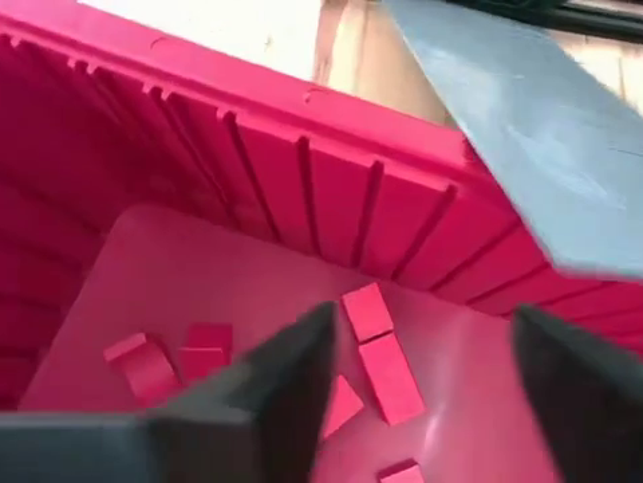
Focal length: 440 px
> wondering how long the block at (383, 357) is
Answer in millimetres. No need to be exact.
around 62 mm
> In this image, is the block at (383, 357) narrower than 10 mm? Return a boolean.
false
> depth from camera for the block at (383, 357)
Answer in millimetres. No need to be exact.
around 321 mm
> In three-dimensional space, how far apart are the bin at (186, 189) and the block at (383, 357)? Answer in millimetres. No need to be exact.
around 180 mm
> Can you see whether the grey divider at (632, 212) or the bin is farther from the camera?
the bin
